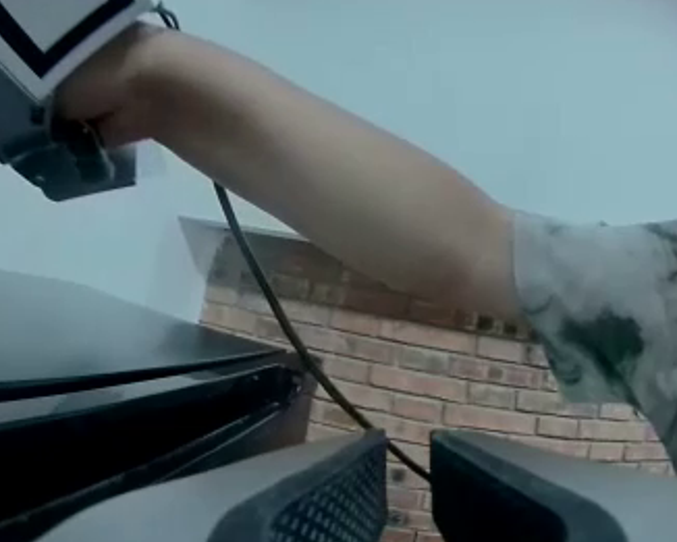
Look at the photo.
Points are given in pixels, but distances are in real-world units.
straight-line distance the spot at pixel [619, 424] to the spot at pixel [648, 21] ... 134.3 centimeters
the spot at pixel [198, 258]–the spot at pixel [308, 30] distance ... 67.7 centimeters
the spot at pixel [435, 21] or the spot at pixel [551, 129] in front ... the spot at pixel [551, 129]
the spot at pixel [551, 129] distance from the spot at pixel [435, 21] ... 43.5 centimeters
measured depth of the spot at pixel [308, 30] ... 74.9 centimeters
